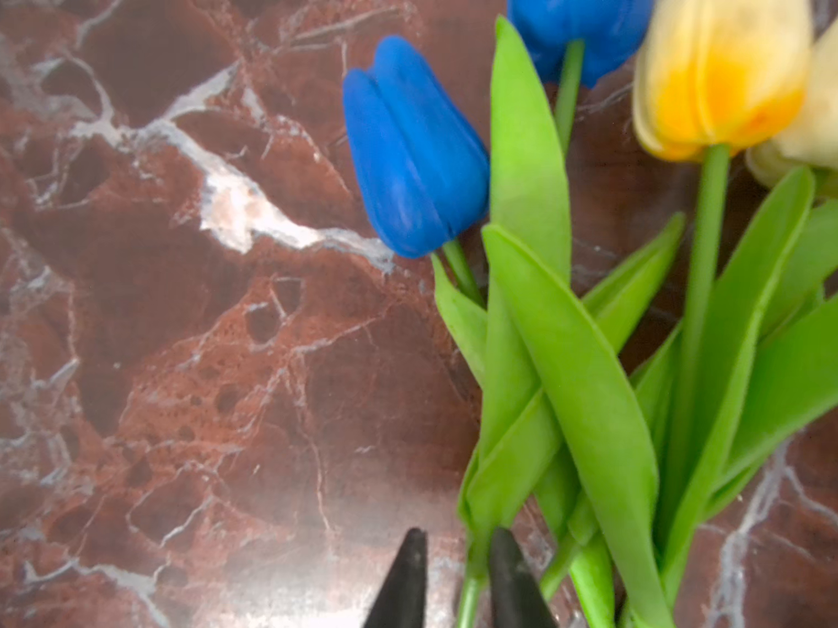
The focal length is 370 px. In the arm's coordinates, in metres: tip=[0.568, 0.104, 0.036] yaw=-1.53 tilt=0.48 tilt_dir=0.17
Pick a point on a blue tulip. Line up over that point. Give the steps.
Blue tulip: at (413, 154)
Going straight down, the gripper lands at: (455, 506)
Error right in the image ≈ -0.007 m
Error up in the image ≈ 0.087 m
Image right, in the arm's axes = (cos(yaw), sin(yaw)) = (cos(-1.53), sin(-1.53)) = (0.041, -0.999)
Image up, in the arm's axes = (-sin(yaw), cos(yaw)) = (0.999, 0.041)
Move = error right × image right + error up × image up = -0.007 × (0.041, -0.999) + 0.087 × (0.999, 0.041) = (0.087, 0.011) m
New position = tip + move = (0.568, 0.104) + (0.087, 0.011) = (0.655, 0.115) m
Distance to move = √(0.087² + 0.011²) = 0.088 m
Lined up before moving (within 0.02 m)? 0.088 ≥ 0.02, so no
